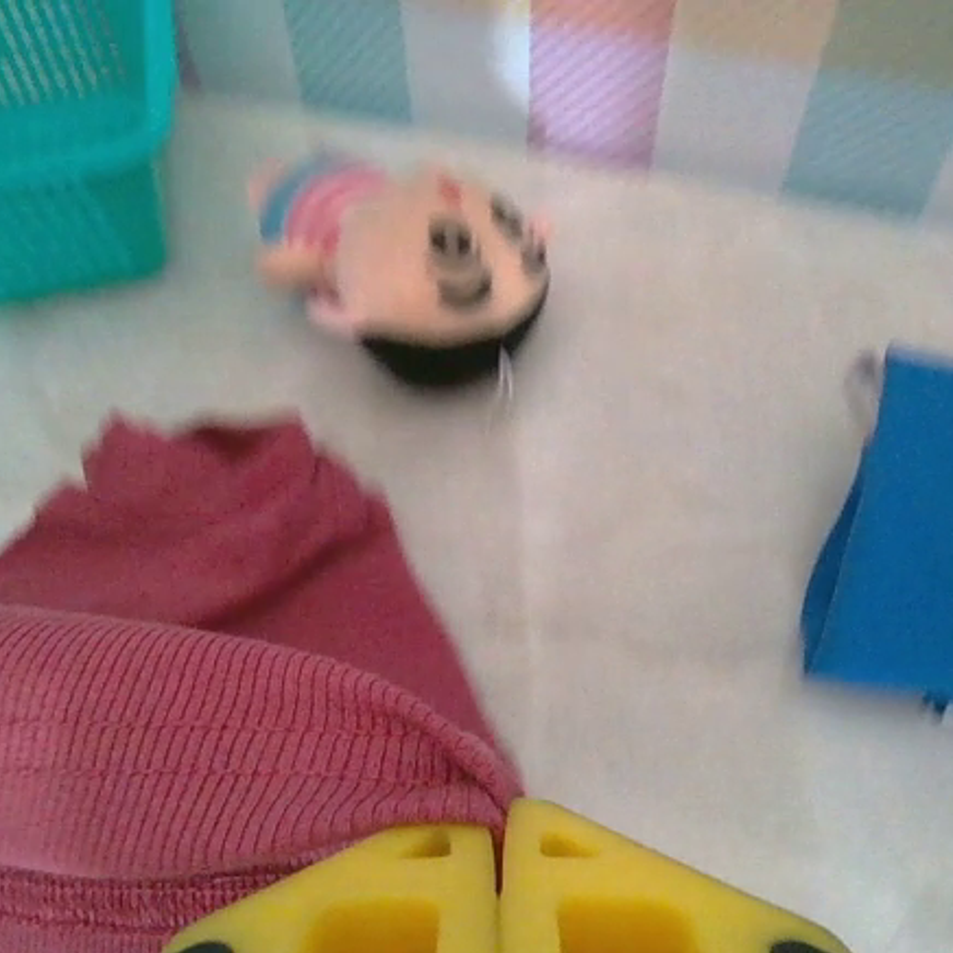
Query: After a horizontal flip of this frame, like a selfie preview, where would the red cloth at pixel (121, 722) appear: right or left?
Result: Right.
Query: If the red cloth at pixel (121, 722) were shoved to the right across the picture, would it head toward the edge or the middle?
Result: The middle.
